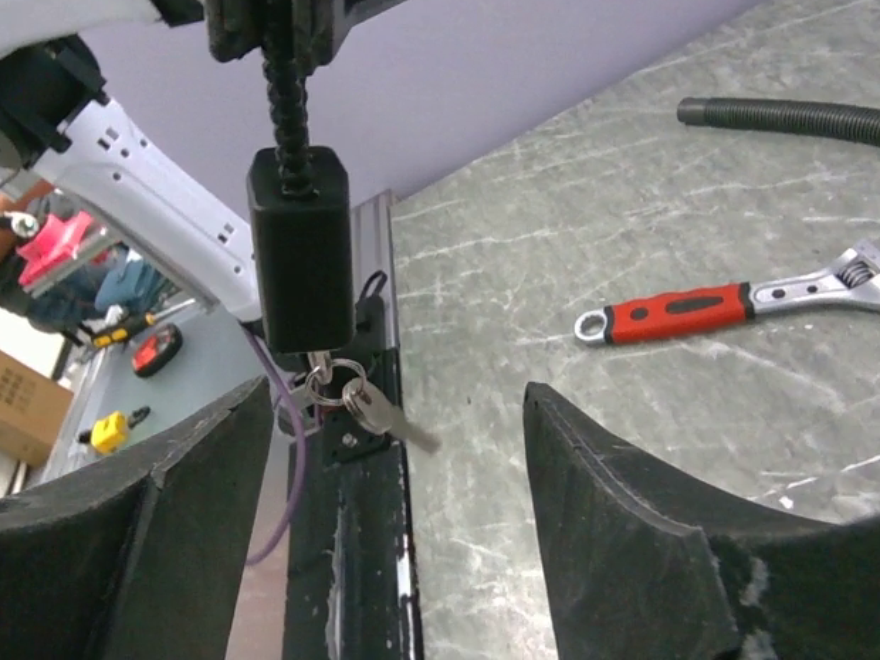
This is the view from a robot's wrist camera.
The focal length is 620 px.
Q1. How far in front of the tool tip does the silver key at x=376, y=403 sit along the gripper's pointing direction, ignoring sideways offset, in millimeters? Leave out the unit.
A1. 233

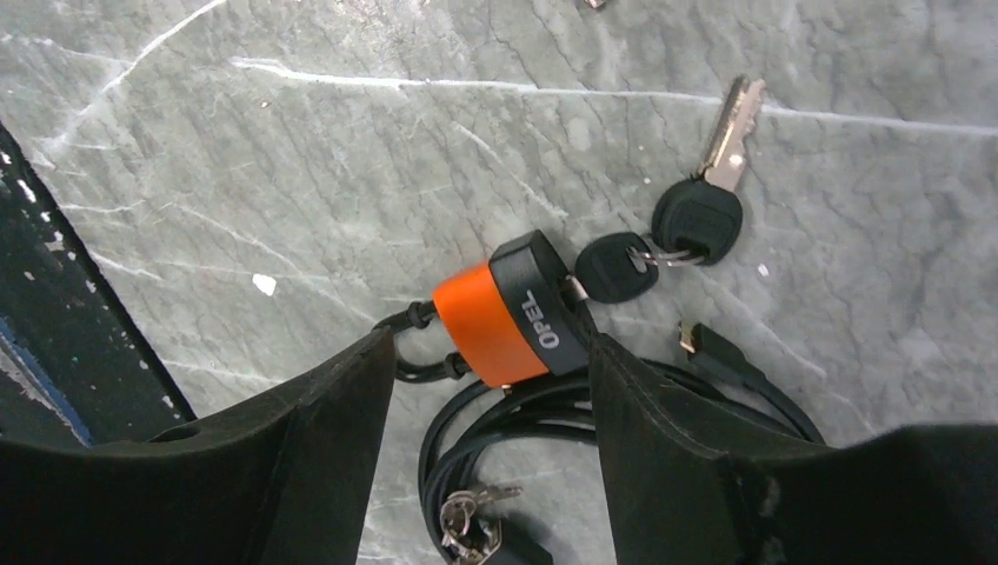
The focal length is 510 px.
Q2. How far in front of the tool tip does the key sit along the gripper's pointing direction, ignoring sideways offset, in millimeters? Leave out the unit.
A2. 30

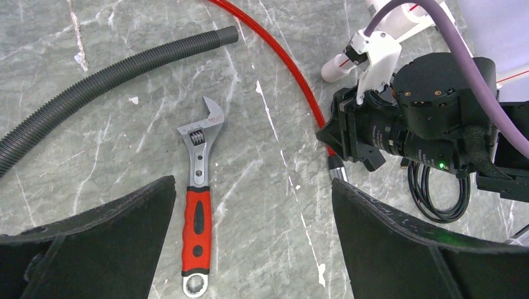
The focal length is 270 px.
Q3. How far in front of the tool tip does the corrugated black hose at x=93, y=87 sit along the gripper's pointing direction, ignoring sideways offset, in millimeters? Leave out the unit.
A3. 178

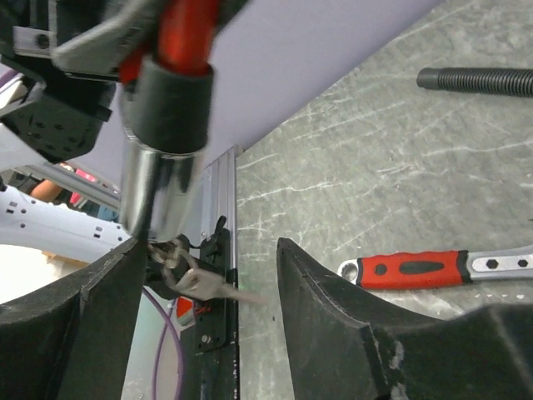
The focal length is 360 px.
Q4. How far in front of the tool tip does the ribbed black hose sit along the gripper's pointing direction, ignoring sideways offset, in millimeters? Leave out the unit.
A4. 245

